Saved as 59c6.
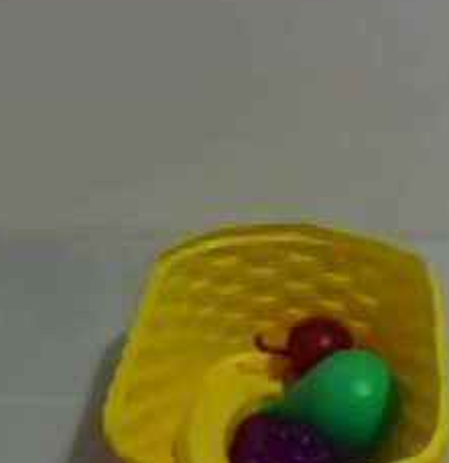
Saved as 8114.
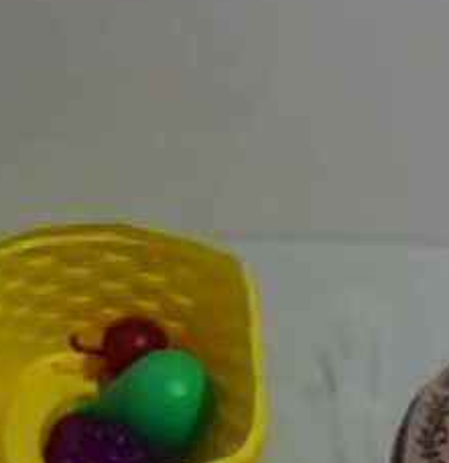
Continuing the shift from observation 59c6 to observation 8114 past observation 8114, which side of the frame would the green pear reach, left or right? left
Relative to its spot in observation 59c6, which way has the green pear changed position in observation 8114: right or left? left
